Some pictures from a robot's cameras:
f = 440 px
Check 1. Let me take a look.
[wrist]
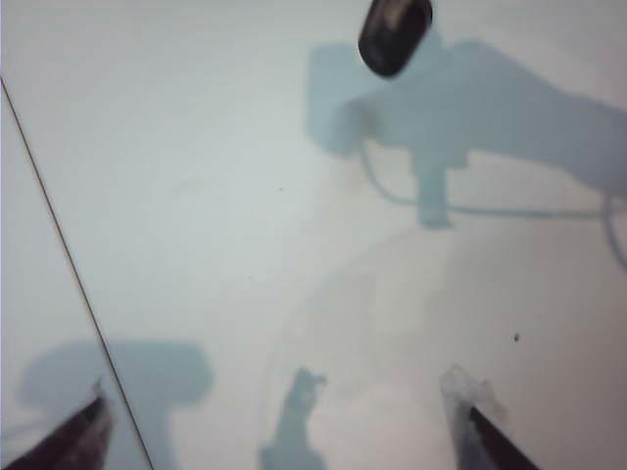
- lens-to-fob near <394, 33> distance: 218 millimetres
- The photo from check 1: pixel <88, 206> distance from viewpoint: 255 millimetres
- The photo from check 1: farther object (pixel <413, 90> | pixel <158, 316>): Pixel <413, 90>
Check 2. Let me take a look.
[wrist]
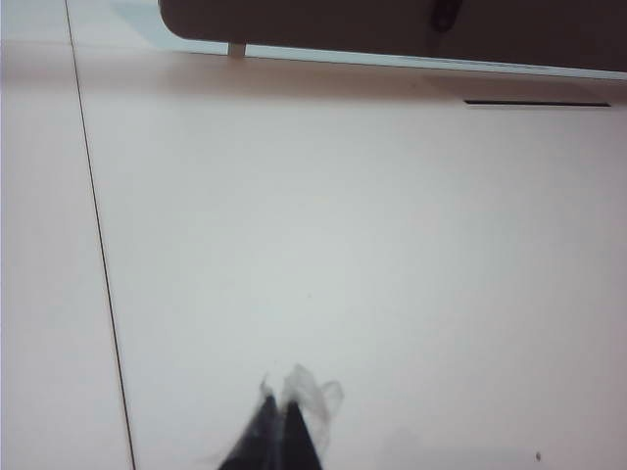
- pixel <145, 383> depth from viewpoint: 236 millimetres
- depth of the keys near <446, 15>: 696 millimetres
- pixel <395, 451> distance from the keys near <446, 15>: 667 millimetres
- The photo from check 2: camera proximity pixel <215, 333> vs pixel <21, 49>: Pixel <215, 333>
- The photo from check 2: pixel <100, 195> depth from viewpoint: 341 millimetres
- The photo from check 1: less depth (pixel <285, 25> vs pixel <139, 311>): Pixel <139, 311>
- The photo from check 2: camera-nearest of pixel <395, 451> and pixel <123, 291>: Pixel <395, 451>
